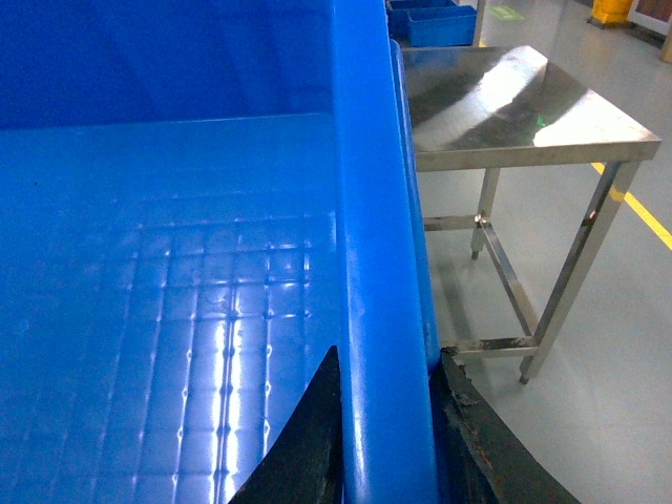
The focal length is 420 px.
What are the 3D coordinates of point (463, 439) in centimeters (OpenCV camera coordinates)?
(2.1, 3.1, 7.2)

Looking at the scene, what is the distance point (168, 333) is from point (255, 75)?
0.16 meters

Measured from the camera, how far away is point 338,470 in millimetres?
71

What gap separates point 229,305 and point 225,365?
0.04 m

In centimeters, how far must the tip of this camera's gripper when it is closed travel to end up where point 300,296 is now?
15.0

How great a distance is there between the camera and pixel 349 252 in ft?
0.27

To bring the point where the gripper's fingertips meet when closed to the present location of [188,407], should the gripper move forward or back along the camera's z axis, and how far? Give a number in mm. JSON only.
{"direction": "forward", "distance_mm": 123}

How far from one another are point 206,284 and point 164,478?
10.5 cm

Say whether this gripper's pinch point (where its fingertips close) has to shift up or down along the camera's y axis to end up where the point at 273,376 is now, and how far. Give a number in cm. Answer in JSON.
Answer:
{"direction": "down", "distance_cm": 4.0}

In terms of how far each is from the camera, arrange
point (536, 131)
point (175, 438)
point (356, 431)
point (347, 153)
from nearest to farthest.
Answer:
point (356, 431), point (347, 153), point (175, 438), point (536, 131)

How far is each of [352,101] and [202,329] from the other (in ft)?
0.61

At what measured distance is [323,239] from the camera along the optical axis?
0.26 metres

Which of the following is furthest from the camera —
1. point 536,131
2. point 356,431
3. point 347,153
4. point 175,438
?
point 536,131

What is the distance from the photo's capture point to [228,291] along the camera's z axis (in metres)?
0.25

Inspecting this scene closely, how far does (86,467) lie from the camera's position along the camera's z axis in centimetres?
21.1

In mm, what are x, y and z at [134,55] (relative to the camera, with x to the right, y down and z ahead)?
(-116, -114, 232)

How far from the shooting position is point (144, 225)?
27.1 cm

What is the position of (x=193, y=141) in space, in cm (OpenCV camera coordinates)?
(-10.3, -8.2, 28.8)

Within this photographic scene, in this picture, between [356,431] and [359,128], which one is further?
[359,128]

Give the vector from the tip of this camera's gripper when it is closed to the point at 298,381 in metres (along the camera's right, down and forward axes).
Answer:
(-0.033, 0.042, 0.124)

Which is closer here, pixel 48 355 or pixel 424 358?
pixel 424 358

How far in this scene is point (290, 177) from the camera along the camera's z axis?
0.28m

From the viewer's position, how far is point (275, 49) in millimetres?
231

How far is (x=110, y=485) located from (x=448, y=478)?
19.7 centimetres

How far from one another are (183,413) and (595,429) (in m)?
1.31

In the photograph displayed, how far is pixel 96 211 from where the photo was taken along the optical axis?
27.5cm

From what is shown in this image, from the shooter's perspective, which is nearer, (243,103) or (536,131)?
(243,103)
